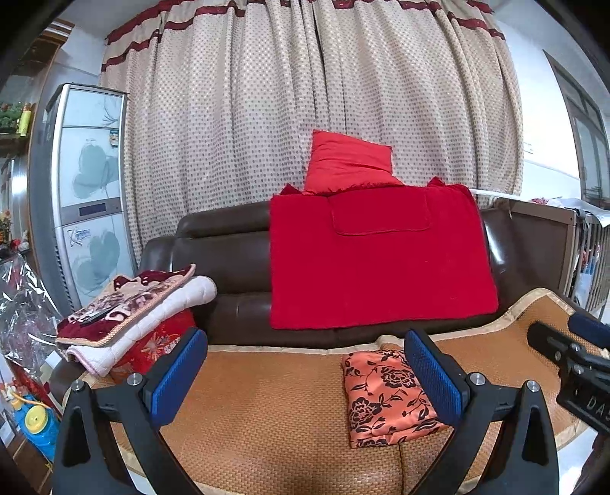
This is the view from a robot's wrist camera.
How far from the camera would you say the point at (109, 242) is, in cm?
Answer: I'd say 97.7 cm.
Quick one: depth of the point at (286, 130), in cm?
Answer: About 103.9 cm from the camera.
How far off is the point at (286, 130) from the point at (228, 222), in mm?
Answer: Best guess: 546 mm.
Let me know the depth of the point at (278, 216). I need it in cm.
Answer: 90.6 cm, roughly.
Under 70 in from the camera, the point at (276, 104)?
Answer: yep
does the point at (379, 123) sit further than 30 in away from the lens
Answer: yep
